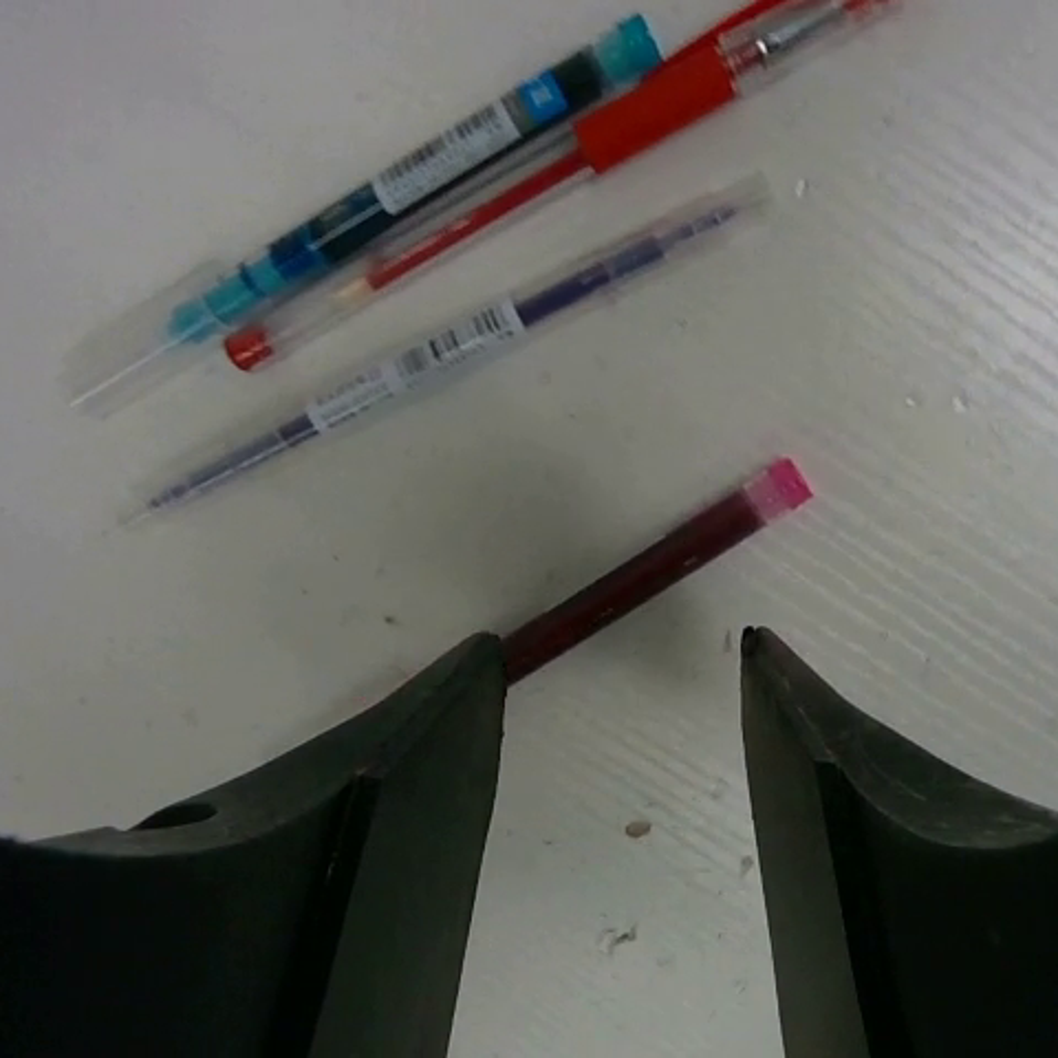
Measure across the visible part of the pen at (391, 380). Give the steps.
Physical span: about 15.3 cm
Opposite edges: (128, 521), (763, 183)
Apparent span = sqrt((763 - 128)^2 + (521 - 183)^2) = 719 px
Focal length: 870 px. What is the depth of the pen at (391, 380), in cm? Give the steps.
Depth = focal length * physical span / apparent span = 870 * 15.3 / 719 = 18.5 cm
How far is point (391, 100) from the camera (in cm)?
16.9
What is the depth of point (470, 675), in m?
0.121
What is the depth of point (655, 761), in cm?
18.5
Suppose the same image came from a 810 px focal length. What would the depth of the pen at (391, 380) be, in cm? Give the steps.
Depth = focal length * physical span / apparent span = 810 * 15.3 / 719 = 17.2 cm
